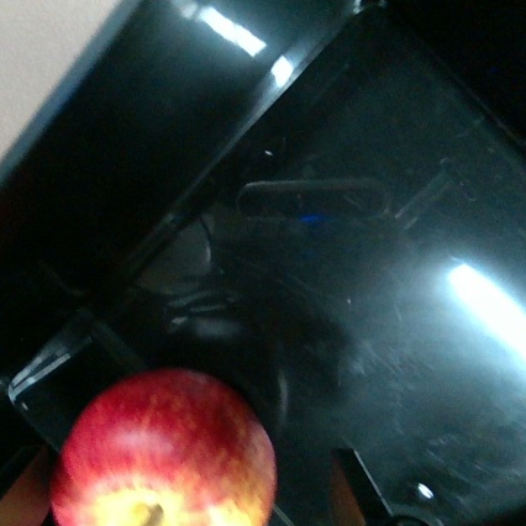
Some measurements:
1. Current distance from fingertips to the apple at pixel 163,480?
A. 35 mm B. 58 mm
A.
